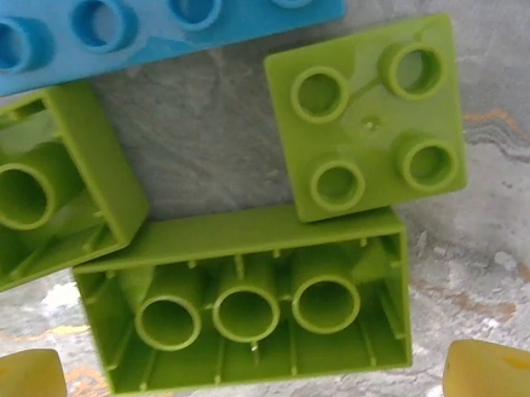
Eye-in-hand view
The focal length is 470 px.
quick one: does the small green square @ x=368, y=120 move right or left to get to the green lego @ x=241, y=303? Left.
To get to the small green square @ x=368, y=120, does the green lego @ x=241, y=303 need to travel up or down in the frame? Up.
